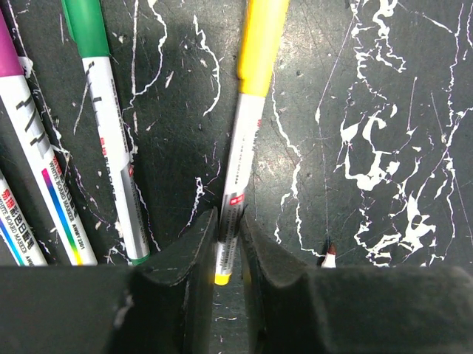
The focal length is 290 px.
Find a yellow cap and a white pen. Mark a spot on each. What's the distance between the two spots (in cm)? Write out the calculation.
Yellow cap: pixel (264, 14), depth ≈ 10.8 cm
White pen: pixel (15, 94), depth ≈ 11.0 cm
Difference across the image ≈ 10.0 cm
Depth difference = 11.0 - 10.8 = 0.2 cm
Total distance = √(difference across the image² + depth difference²) = √(10.0² + 0.2²) = 10.0 cm
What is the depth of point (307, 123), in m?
0.139
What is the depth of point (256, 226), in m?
0.116
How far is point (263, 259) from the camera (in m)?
0.082
